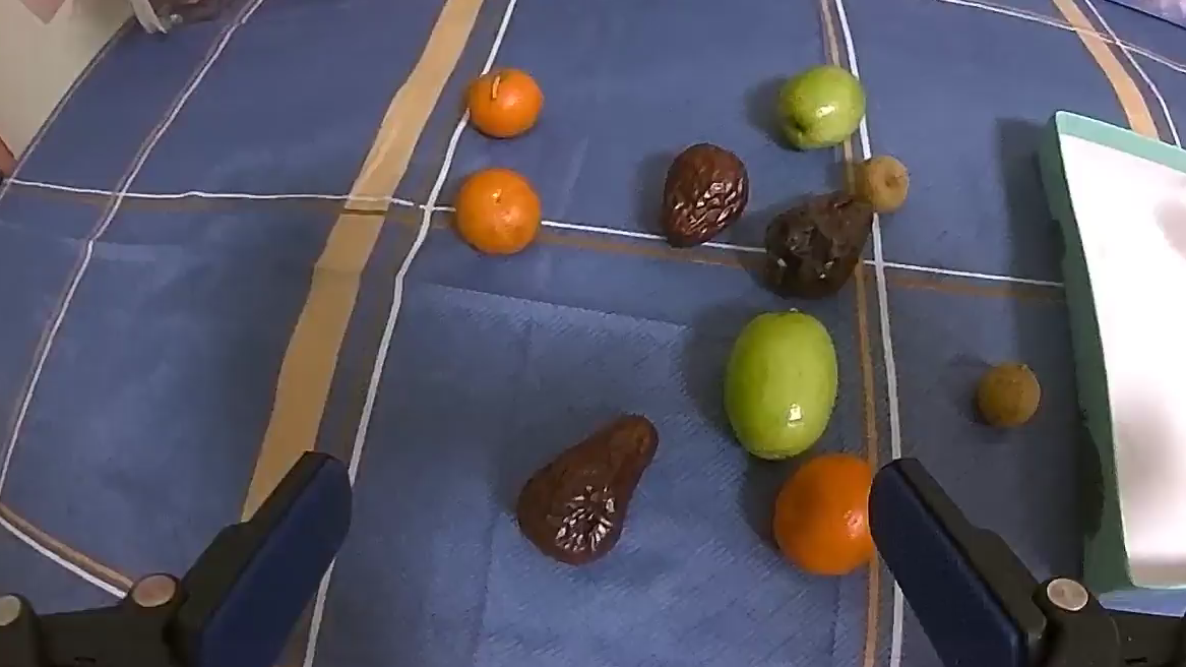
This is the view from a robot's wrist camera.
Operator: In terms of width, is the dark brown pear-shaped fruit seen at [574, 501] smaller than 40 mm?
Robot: Yes.
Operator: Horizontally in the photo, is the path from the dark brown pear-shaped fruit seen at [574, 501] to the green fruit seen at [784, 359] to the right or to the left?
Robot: Right.
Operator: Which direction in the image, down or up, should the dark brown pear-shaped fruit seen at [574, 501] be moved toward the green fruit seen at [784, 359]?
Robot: Up.
